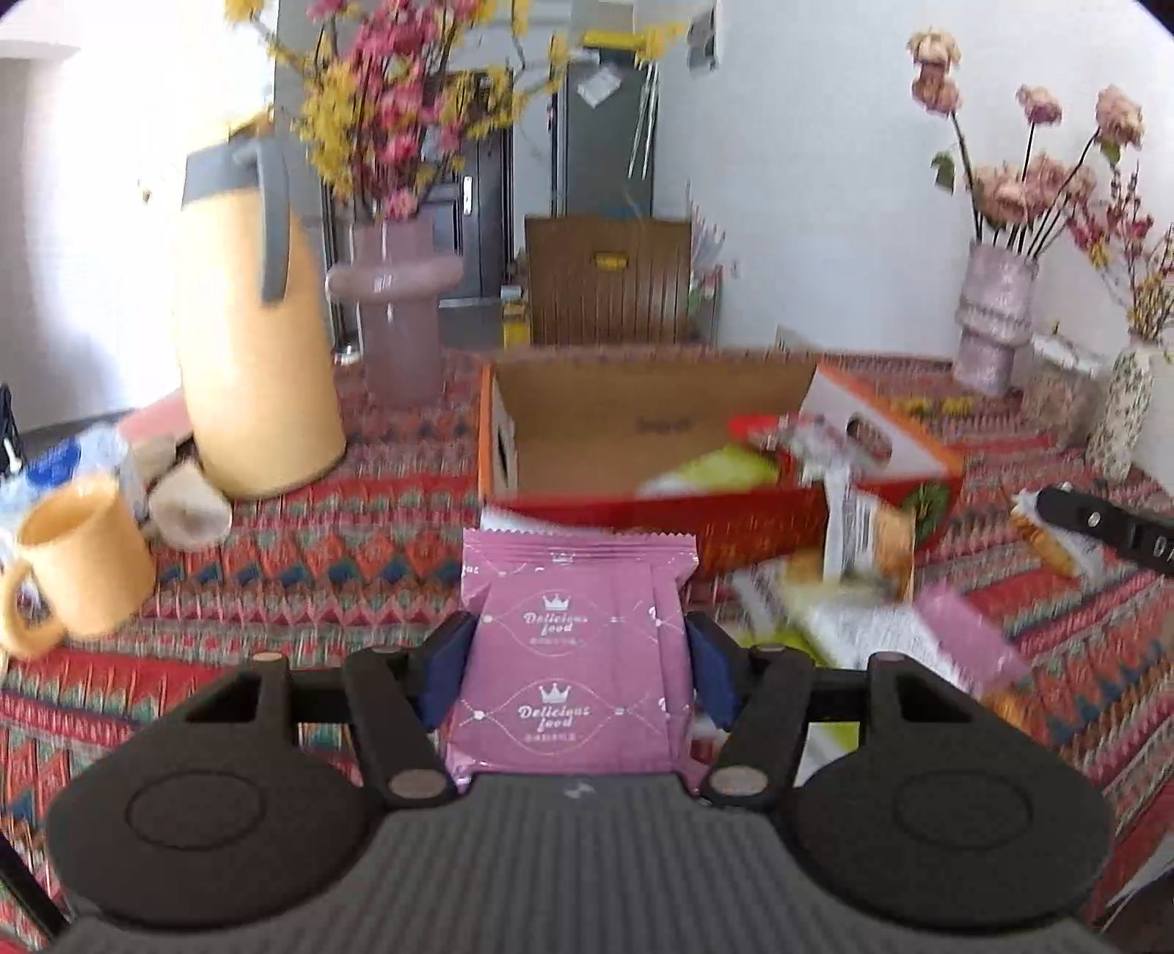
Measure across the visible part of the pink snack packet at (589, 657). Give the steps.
Actual size ≈ 5.2 cm
Endpoints: (470, 656), (688, 658)
Size in the image = √((688 - 470)² + (658 - 656)²) = 218 px
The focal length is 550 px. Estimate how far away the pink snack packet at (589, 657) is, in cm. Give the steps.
Depth = focal length × actual size / size in the image = 550 × 5.2 / 218 = 13.1 cm
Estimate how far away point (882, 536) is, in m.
0.279
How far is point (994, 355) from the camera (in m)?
0.658
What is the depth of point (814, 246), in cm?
139.1
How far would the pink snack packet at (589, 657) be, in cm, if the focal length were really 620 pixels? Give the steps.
Depth = focal length × actual size / size in the image = 620 × 5.2 / 218 = 14.8 cm
